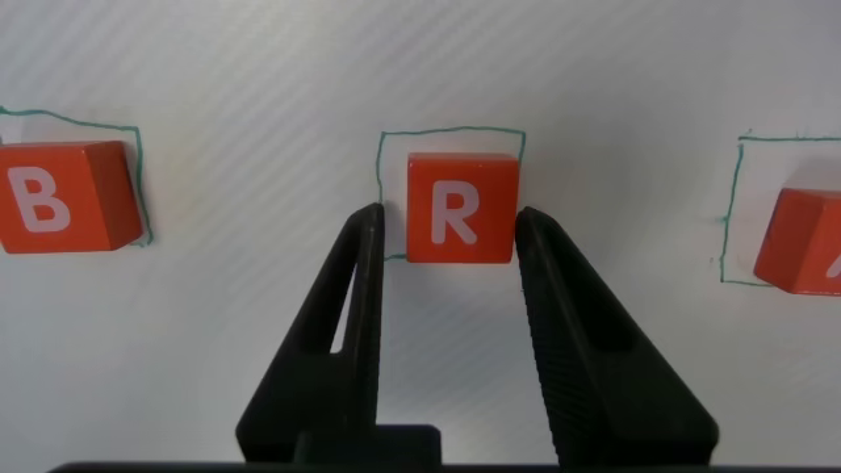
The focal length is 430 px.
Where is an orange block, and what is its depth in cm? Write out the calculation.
Pixel: (798, 262)
Edges: (797, 292), (800, 189)
Size in the image = sqrt((800 - 797)^2 + (292 - 189)^2) = 103 px
Physical size: about 3.0 cm
Distance from the camera = focal length * physical size / size in the image = 430 * 3.0 / 103 = 12.5 cm
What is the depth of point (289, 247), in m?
0.133
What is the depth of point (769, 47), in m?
0.117
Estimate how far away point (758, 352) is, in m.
0.148
